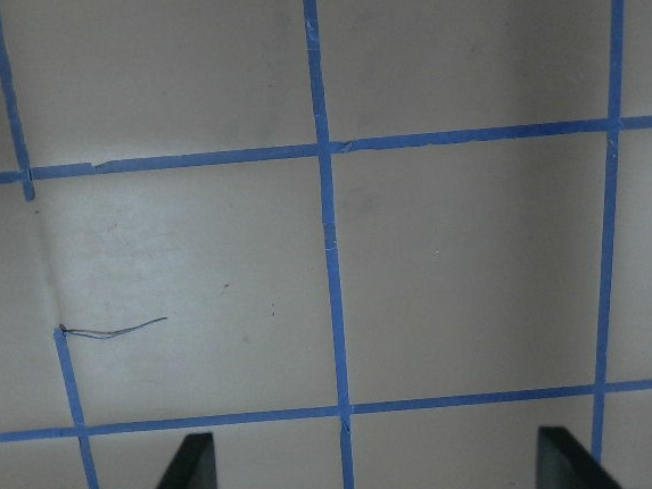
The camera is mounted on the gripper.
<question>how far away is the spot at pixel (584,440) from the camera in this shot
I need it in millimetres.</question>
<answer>500</answer>
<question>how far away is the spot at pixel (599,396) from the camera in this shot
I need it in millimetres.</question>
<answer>489</answer>
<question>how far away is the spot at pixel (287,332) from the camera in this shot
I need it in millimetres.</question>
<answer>472</answer>
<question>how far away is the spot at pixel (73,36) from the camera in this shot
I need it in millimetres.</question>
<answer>414</answer>
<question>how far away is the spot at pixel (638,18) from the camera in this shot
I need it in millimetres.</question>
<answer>413</answer>
